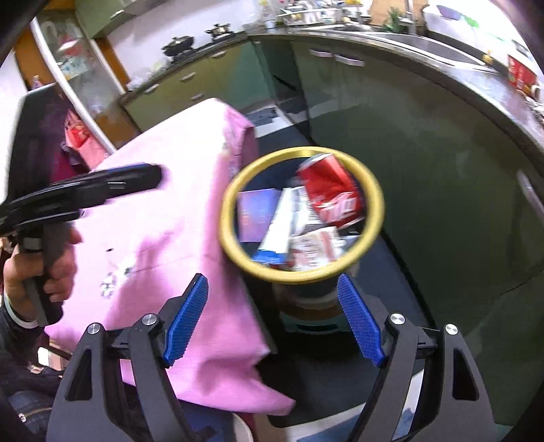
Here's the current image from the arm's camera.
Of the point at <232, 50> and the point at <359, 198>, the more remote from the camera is the point at <232, 50>.
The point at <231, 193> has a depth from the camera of 32.2 cm.
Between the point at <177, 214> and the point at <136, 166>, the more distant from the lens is the point at <177, 214>.
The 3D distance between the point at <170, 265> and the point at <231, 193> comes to 14.9 cm.
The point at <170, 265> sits 22.2 cm from the camera.
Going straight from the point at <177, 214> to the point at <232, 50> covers 178.0 cm.
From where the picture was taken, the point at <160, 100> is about 145.1 cm away.
